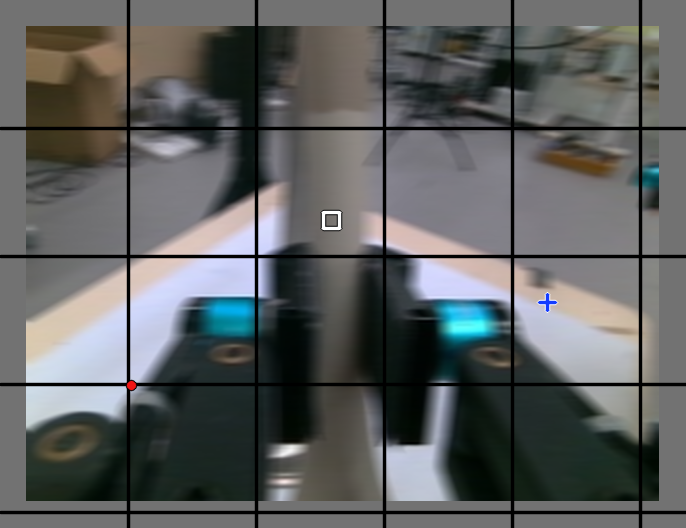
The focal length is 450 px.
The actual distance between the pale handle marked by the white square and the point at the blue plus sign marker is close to 0.61 meters.
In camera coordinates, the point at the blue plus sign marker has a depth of 0.63 meters.
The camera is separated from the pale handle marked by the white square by 0.09 meters.
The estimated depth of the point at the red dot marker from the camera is 0.40 meters.
